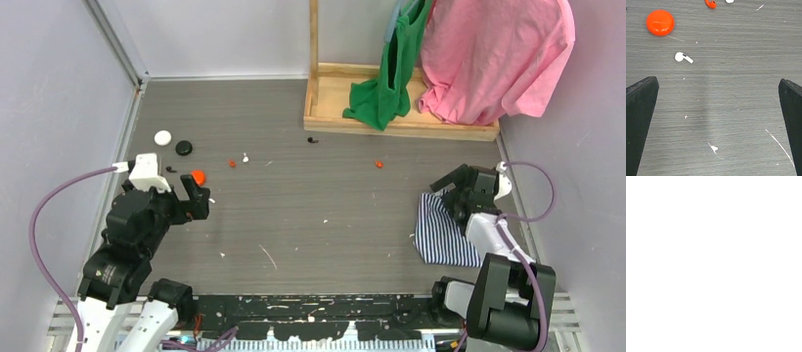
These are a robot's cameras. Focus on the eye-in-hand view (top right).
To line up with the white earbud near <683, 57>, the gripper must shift left.
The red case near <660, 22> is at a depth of 368 mm.
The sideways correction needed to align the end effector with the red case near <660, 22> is 104 mm to the left.
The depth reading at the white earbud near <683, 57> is 368 mm.
